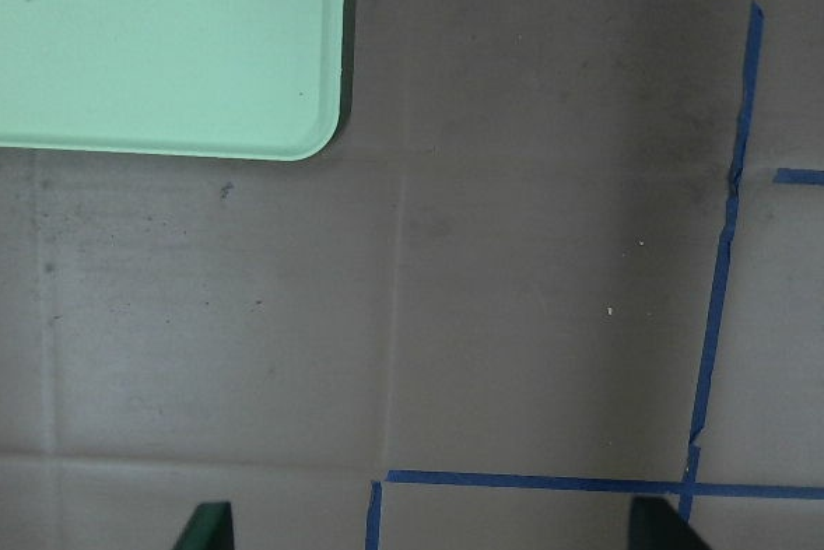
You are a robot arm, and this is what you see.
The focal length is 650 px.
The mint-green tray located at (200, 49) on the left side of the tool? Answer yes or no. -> yes
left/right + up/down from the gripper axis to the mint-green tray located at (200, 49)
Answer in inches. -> left by 5.2 in and up by 7.2 in
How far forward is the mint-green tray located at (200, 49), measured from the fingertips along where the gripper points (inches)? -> 11.4 in
